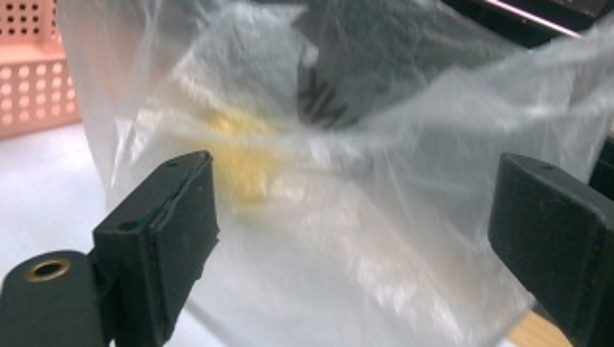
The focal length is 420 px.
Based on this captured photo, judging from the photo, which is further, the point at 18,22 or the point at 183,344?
the point at 18,22

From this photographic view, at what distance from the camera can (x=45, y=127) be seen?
43.0cm

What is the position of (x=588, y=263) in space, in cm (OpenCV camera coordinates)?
(4.8, 1.5, 7.0)

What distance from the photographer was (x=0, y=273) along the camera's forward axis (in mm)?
290

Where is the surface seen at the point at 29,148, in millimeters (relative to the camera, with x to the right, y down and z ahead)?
(-263, -24, 401)

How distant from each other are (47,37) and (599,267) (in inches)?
26.54

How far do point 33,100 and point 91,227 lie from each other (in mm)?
153

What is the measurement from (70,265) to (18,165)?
384 millimetres

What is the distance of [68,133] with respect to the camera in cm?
43.7

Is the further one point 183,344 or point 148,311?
point 183,344

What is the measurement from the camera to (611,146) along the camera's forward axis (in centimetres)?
88.1

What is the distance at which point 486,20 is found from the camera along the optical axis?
149.4cm

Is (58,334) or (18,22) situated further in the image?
(18,22)

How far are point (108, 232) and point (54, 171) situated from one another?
1.239 feet

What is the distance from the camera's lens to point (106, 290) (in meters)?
0.065

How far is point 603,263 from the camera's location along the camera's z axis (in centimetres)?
6.7

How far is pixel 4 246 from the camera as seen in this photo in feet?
1.008
